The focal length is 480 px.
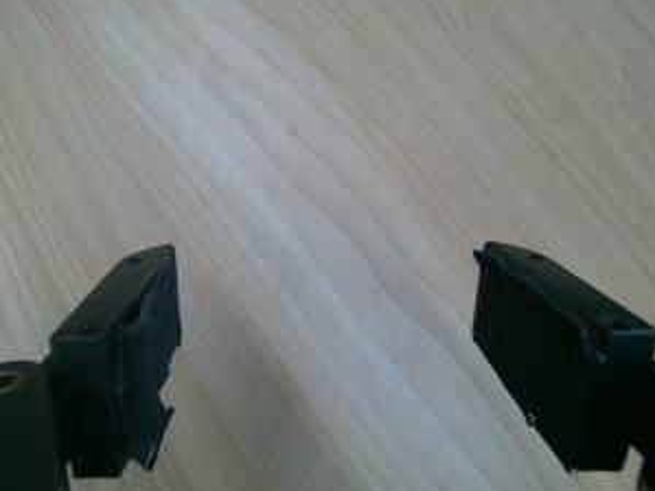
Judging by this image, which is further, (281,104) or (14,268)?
(281,104)

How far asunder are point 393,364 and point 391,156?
0.260ft

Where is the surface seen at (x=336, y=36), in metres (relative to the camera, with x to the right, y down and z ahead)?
(0.003, -0.088, 0.199)

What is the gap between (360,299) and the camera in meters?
0.164

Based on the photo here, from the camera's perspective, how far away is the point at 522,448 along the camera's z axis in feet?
0.547

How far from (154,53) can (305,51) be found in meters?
0.059

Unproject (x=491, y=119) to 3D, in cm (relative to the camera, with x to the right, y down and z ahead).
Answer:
(7.1, -5.5, 21.2)

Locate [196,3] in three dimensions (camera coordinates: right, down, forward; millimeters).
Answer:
(-52, -95, 181)

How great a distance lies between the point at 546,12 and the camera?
250 millimetres

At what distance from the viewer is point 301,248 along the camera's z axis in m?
0.163

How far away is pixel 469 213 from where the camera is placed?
0.629ft

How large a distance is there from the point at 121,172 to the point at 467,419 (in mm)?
141

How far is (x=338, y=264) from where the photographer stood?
165 millimetres

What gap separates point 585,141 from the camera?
228 millimetres

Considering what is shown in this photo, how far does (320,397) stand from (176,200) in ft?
0.257

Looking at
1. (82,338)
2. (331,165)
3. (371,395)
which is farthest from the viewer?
(331,165)

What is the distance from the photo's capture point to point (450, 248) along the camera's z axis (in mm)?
183

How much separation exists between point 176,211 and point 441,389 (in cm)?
10.6

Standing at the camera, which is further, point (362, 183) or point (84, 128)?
point (362, 183)

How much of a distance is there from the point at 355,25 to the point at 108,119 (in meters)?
0.113

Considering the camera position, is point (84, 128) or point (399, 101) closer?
point (84, 128)

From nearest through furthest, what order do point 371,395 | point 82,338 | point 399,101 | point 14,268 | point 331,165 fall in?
1. point 82,338
2. point 14,268
3. point 371,395
4. point 331,165
5. point 399,101

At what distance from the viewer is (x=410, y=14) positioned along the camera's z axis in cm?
21.8
